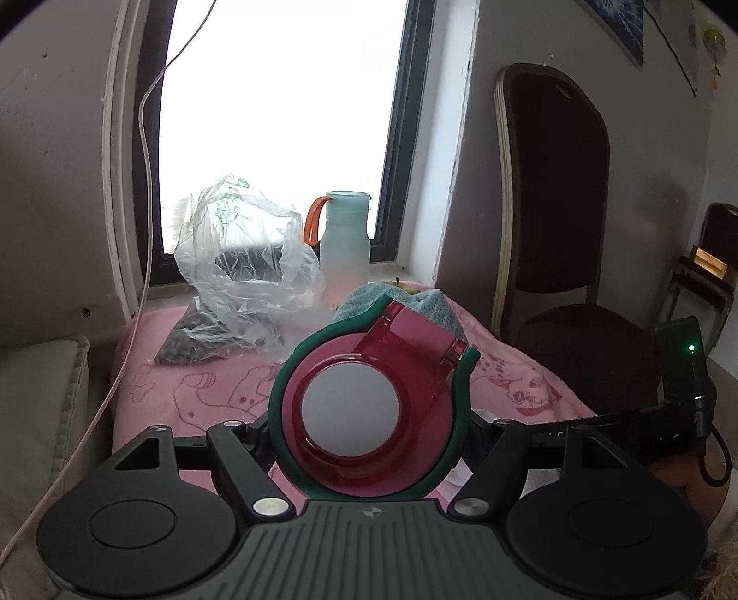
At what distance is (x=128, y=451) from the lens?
0.07 meters

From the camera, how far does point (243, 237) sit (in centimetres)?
34.0

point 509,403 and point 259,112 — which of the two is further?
point 259,112

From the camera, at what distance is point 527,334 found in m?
0.50

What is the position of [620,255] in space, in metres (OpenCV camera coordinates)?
(0.827, -0.229, 0.913)

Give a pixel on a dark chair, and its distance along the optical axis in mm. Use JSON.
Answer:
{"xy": [563, 259], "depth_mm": 569}

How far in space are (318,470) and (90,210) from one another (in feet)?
1.38

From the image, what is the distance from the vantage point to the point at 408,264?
26.21 inches

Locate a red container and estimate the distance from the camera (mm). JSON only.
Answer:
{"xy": [365, 411], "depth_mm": 105}

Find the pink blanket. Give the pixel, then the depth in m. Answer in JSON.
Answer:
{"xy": [208, 388], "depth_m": 0.304}

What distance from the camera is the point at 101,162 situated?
27.1 centimetres

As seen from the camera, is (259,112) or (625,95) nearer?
(259,112)

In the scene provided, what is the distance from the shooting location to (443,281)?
0.61 meters

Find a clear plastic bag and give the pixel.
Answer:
(240, 277)

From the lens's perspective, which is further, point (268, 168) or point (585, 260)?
point (585, 260)

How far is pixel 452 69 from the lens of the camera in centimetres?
45.3

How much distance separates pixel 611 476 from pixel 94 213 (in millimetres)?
490

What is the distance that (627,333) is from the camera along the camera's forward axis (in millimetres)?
538

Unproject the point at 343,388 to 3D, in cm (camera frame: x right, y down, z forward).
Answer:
(-0.9, 2.0, 10.6)

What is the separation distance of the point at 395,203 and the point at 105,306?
1.730 feet

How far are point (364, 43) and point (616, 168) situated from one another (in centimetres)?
72.3
